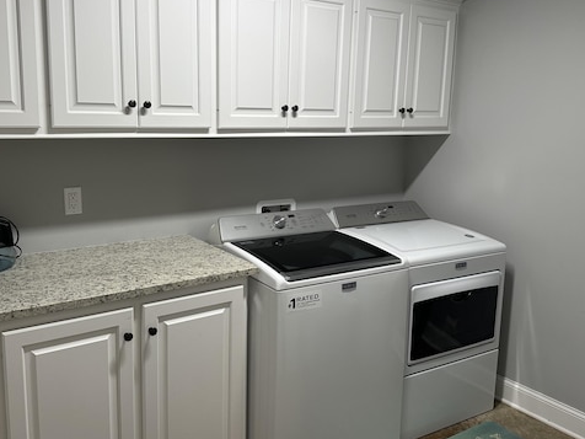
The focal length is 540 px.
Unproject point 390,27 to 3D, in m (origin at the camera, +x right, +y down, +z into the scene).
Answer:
(0.48, -0.94, 2.65)

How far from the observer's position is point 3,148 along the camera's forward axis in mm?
2067

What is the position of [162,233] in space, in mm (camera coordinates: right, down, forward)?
(-604, 62, 2510)

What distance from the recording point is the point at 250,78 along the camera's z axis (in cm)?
227

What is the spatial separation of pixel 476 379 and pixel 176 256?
1643 millimetres

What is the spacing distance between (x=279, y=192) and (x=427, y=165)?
3.21 feet

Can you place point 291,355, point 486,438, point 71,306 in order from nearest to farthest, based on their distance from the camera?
point 71,306
point 291,355
point 486,438

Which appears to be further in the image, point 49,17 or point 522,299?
point 522,299

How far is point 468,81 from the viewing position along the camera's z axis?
297 cm

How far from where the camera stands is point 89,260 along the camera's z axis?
6.98 ft

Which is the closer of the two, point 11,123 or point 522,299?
point 11,123

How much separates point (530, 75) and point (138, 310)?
216cm

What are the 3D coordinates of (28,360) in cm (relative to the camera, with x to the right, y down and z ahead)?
(-82, 44, 167)

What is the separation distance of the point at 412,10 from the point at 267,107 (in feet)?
3.17

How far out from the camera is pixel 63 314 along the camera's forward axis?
67.1 inches

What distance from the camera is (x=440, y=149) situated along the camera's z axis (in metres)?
3.18

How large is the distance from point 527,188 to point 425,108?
66 centimetres

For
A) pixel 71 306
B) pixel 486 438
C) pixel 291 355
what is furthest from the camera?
pixel 486 438

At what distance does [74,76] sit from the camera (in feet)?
6.14

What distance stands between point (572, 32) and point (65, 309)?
8.04ft

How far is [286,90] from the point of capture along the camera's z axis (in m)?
2.39

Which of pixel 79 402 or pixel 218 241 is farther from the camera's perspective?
pixel 218 241

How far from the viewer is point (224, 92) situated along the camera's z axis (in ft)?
7.27
